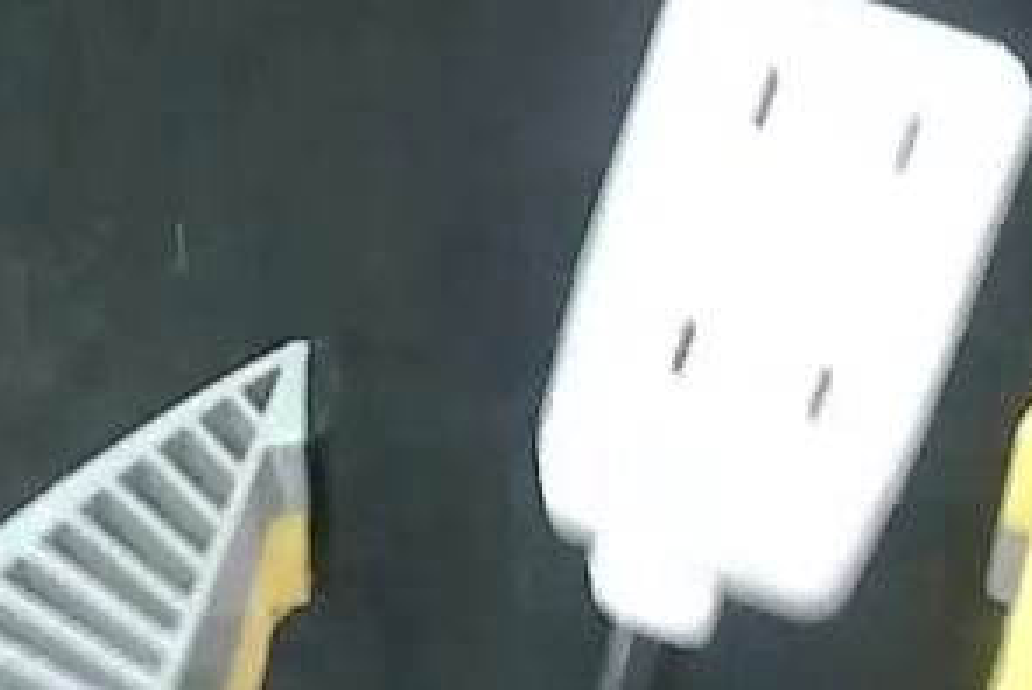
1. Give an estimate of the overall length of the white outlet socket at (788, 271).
That's around 58 mm.
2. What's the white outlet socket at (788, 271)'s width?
Best guess: 30 mm.
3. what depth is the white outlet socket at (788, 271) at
I'd say 128 mm.
